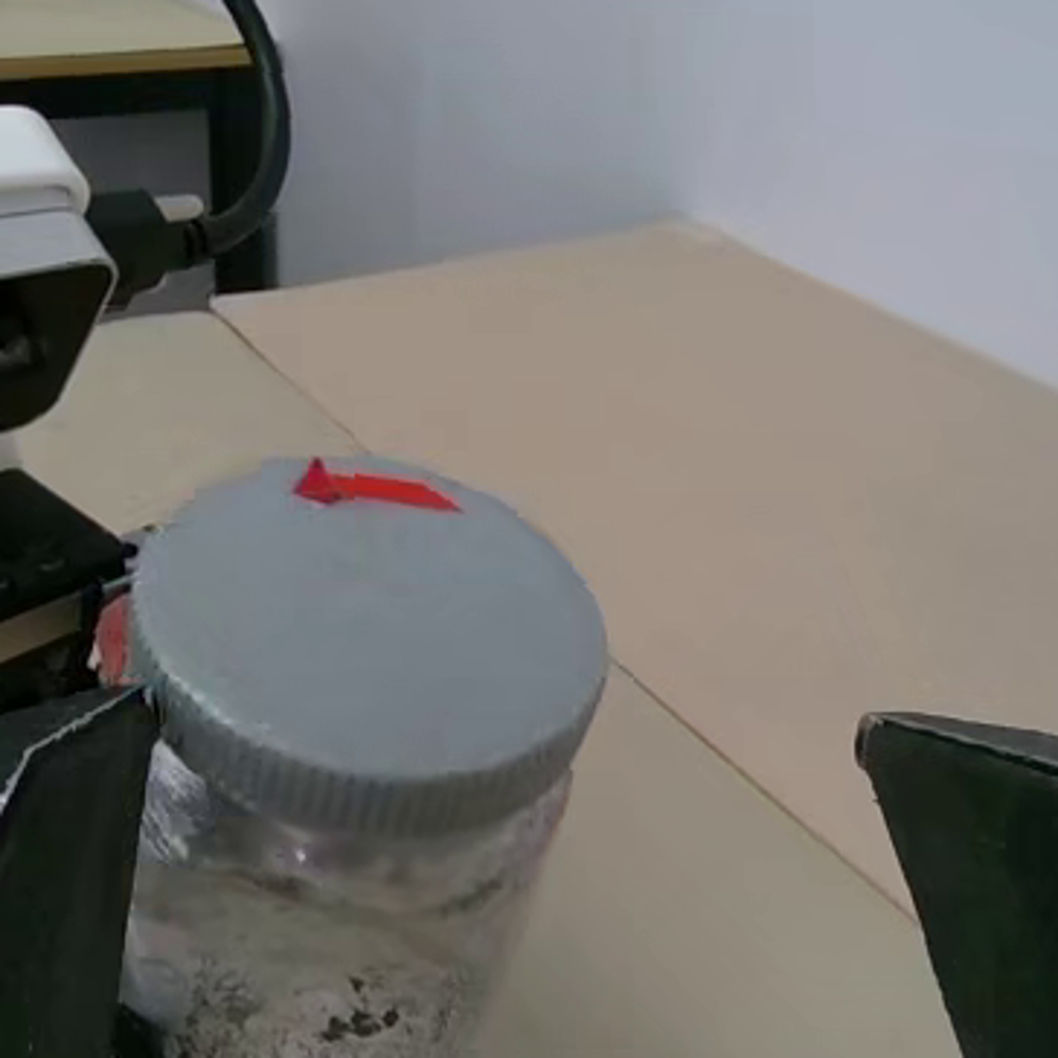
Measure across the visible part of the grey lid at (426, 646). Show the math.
Real size: about 4.6 cm
Edges: (132, 646), (606, 646)
Apparent size = 606 - 132 = 474 px
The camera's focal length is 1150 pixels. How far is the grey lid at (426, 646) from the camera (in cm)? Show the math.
Distance from the camera = focal length * real size / apparent size = 1150 * 4.6 / 474 = 11.2 cm
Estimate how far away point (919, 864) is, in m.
0.092
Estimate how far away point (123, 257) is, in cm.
17.1
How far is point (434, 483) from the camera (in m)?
0.139
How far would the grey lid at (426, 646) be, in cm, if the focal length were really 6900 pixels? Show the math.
Distance from the camera = focal length * real size / apparent size = 6900 * 4.6 / 474 = 67.0 cm
